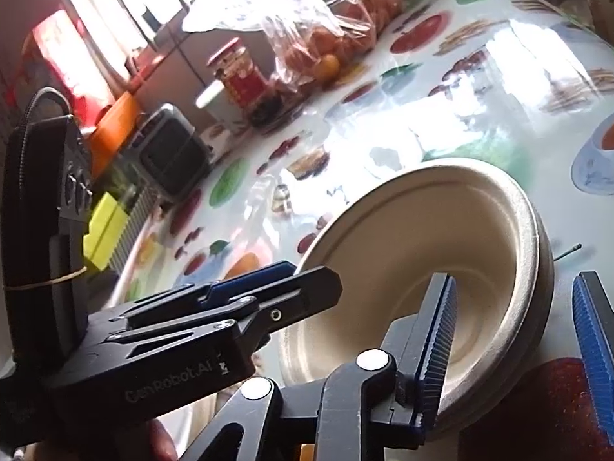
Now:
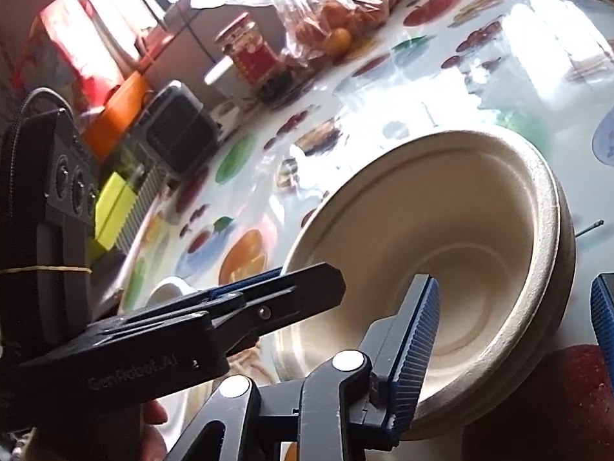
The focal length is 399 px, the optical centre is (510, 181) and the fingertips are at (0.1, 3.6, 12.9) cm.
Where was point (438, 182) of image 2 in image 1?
[424, 212]
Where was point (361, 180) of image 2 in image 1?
[357, 210]
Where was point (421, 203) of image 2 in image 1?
[408, 231]
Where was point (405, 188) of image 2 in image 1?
[393, 218]
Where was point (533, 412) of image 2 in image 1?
[521, 418]
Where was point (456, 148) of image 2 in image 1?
[445, 181]
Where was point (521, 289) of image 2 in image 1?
[507, 307]
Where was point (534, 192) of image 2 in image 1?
[516, 223]
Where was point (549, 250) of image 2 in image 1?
[529, 275]
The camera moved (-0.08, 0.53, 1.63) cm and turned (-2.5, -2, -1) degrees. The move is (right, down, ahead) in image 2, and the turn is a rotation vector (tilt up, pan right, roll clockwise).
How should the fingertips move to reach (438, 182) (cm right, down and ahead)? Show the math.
Match in image 1: (424, 212)
Lens distortion: too large to triangulate
Depth by eye ≈ 17.8 cm
Right of the camera = (x - centre x) · depth / focal length = (438 - 510) · 17.8 / 399 = -3.2 cm
Down from the camera = (y - centre y) · depth / focal length = (182 - 181) · 17.8 / 399 = 0.0 cm
From the fingertips = (right, down, depth) - fingertips = (-3.2, 0.0, 17.8) - (0.1, 3.6, 12.9) = (-3.3, -3.6, 4.9) cm
Is that point where the fingertips would close? no
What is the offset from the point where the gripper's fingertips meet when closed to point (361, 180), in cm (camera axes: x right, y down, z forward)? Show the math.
Match in image 1: (357, 210)
Lens distortion: too large to triangulate
Depth by eye ≈ 18.1 cm
Right of the camera ≈ -7.1 cm
Down from the camera ≈ 0.0 cm
From the fingertips = (right, down, depth) - fingertips = (-7.1, 0.0, 18.1) - (0.1, 3.6, 12.9) = (-7.2, -3.6, 5.2) cm
Is that point where the fingertips would close? no
